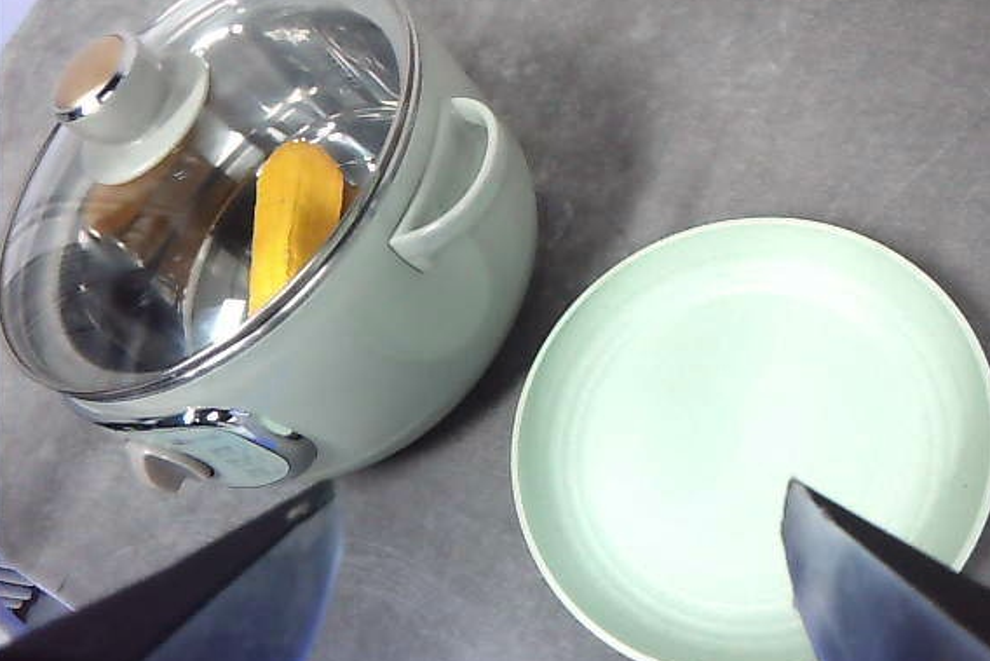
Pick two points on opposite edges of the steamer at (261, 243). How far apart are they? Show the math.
Physical span ≈ 21.8 cm
Opposite edges: (92, 42), (422, 435)
Span in pixels = √((422 - 92)² + (435 - 42)²) = 513 px
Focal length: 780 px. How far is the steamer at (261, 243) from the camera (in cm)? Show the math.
Distance = focal length · physical span / span in pixels = 780 · 21.8 / 513 = 33.1 cm
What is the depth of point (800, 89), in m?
0.411
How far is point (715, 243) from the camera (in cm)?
36.8
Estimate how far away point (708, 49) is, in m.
0.448
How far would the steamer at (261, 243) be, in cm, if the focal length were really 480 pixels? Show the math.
Distance = focal length · physical span / span in pixels = 480 · 21.8 / 513 = 20.4 cm
